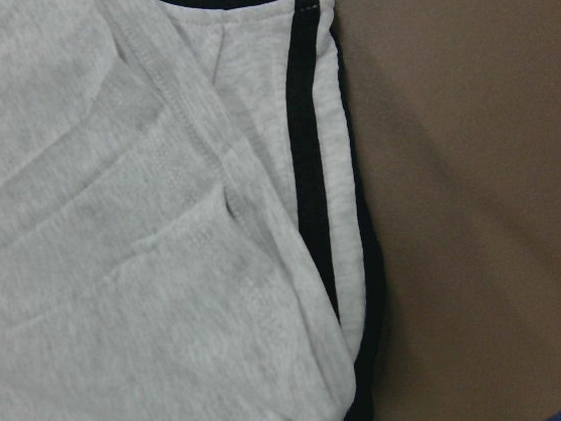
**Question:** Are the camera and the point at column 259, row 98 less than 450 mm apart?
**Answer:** yes

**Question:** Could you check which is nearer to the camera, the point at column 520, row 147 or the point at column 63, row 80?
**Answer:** point at column 520, row 147

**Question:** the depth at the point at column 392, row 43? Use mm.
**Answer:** 189

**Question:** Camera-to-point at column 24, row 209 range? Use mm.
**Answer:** 216

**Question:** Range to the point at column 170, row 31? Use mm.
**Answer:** 209

